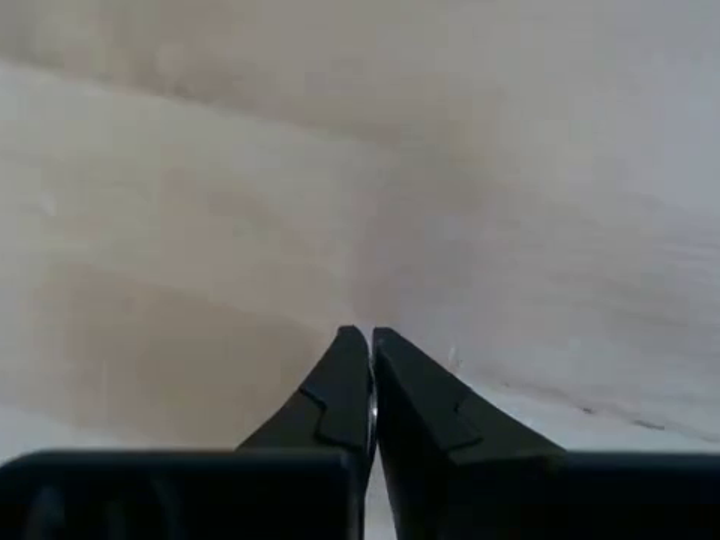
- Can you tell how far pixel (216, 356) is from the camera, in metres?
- ~0.123 metres
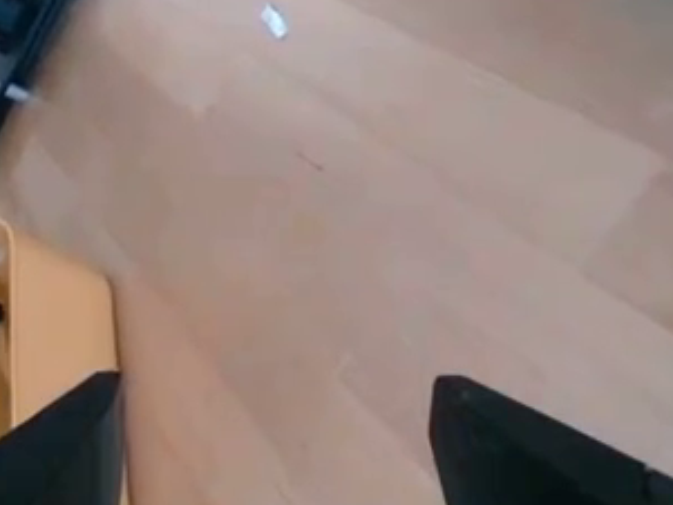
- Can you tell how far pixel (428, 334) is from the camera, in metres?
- ~0.301 metres
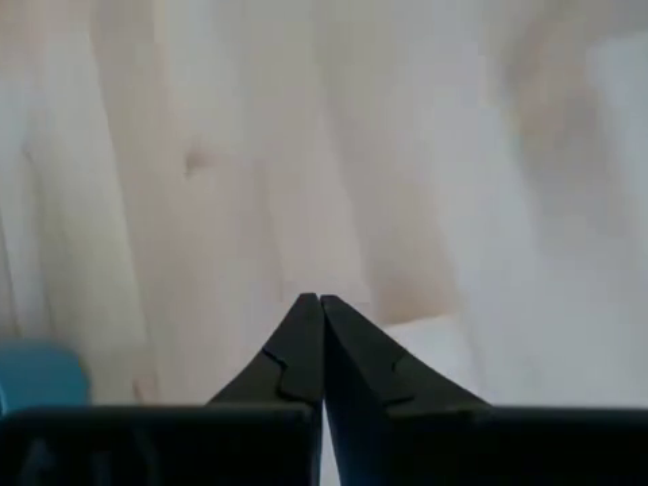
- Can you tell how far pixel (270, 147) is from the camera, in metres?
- ~0.253 metres
